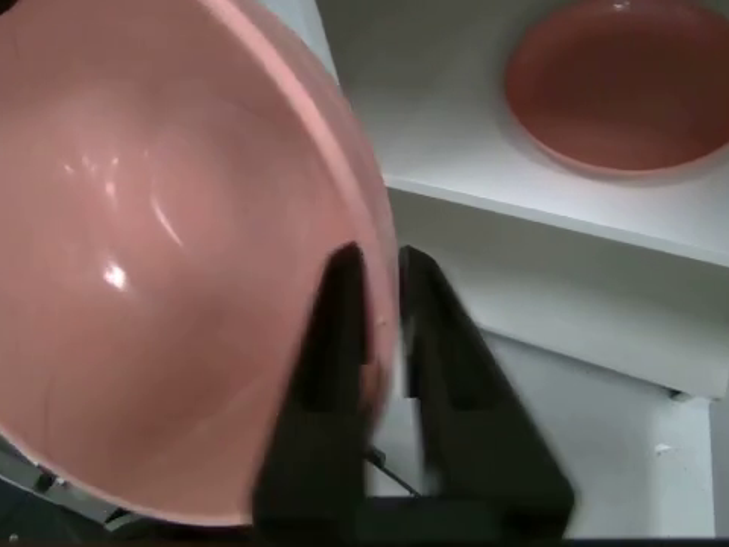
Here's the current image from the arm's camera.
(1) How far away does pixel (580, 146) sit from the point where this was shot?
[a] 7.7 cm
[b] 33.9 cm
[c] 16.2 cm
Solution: b
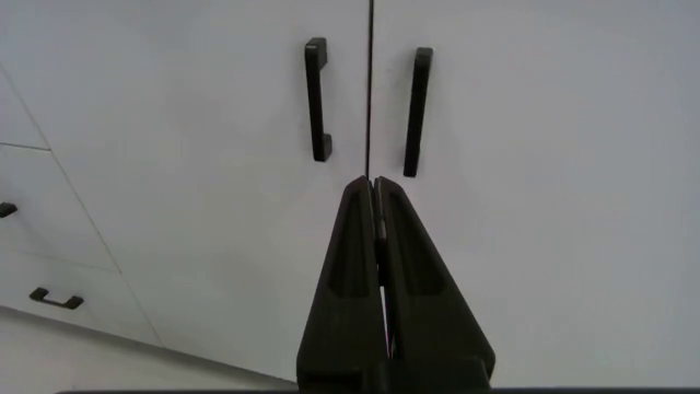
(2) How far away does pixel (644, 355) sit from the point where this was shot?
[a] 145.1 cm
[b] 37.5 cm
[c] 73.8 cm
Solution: b
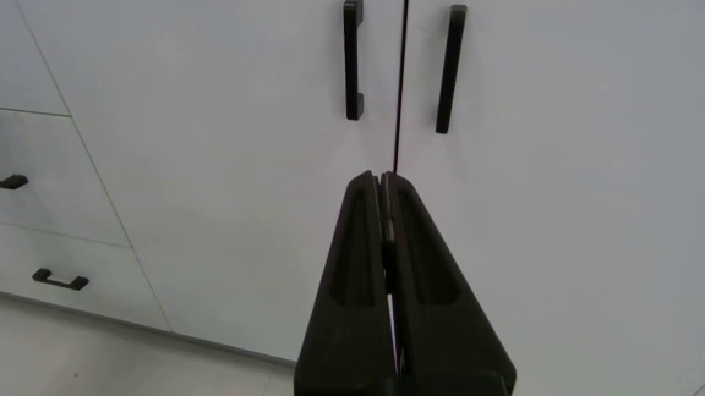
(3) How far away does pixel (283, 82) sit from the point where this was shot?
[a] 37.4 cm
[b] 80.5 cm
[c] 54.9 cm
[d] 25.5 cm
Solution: a
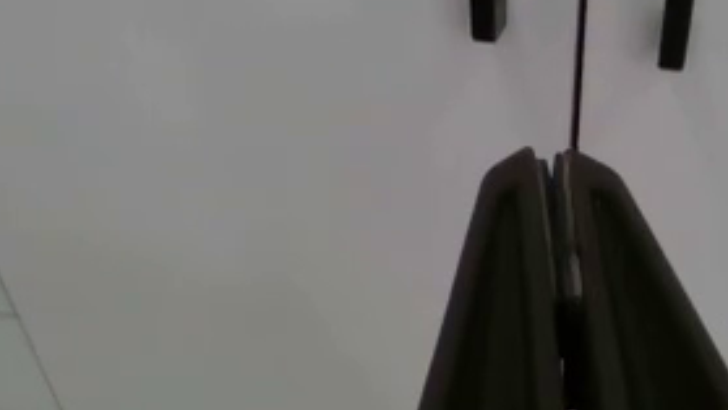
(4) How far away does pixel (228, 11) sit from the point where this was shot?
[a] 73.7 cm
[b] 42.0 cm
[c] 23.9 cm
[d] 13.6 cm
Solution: b
